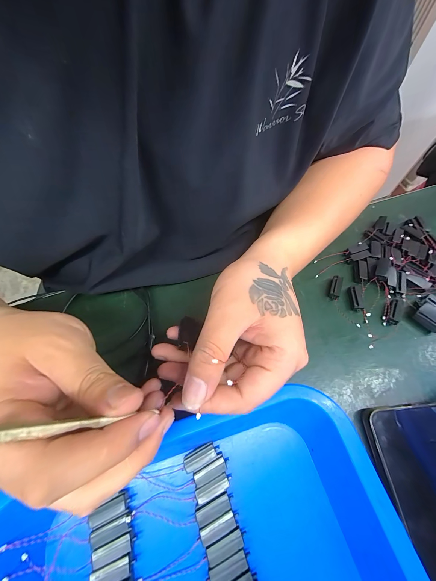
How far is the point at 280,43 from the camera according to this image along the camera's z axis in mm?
148

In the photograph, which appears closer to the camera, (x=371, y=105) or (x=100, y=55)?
(x=100, y=55)

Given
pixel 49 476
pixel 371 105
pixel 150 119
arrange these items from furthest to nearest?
pixel 371 105 > pixel 150 119 > pixel 49 476

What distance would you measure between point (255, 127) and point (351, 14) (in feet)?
0.278

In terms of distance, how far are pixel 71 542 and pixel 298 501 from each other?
17.1 centimetres

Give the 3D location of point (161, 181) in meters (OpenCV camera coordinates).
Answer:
(-0.048, -0.092, 0.188)

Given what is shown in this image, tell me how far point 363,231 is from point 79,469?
1.243 ft

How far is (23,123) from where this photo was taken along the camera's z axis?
0.140 m

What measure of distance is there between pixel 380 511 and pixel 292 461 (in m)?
0.063

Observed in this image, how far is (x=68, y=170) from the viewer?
0.536 ft

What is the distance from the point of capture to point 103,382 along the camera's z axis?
0.402 ft

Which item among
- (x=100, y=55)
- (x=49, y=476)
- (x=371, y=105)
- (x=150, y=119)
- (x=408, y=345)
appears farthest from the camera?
(x=408, y=345)

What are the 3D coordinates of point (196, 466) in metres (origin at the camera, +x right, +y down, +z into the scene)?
(-0.018, 0.143, 0.181)

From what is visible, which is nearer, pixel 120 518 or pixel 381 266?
pixel 120 518

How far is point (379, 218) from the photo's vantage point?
0.313 meters

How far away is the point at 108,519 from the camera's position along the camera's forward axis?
16.6 cm

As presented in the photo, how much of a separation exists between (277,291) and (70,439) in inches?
5.59

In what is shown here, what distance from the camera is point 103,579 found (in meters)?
0.151

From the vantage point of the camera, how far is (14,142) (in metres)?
0.145

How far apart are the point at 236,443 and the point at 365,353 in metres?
0.161

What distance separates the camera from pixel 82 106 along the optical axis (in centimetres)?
14.0

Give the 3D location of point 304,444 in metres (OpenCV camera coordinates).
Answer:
(0.075, 0.134, 0.194)
